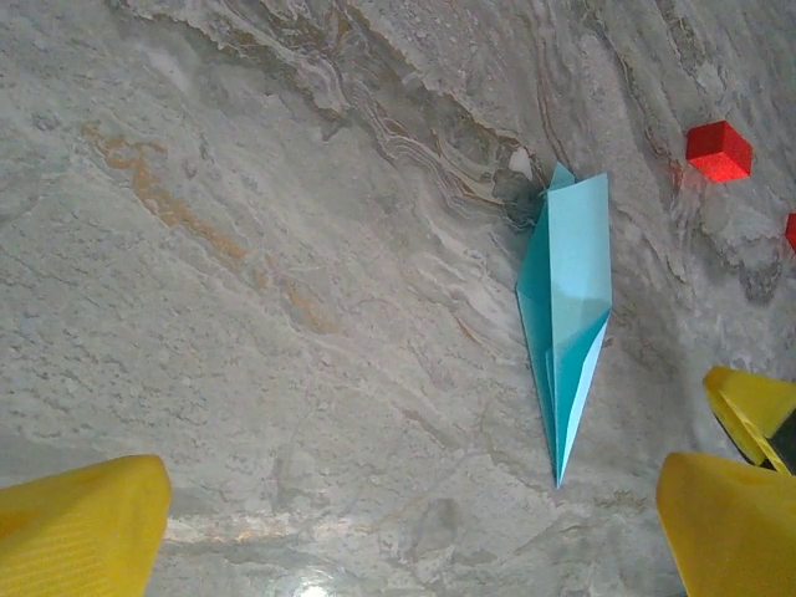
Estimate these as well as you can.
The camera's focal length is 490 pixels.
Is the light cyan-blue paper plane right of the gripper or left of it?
Right.
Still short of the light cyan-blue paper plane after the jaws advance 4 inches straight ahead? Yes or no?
Yes.
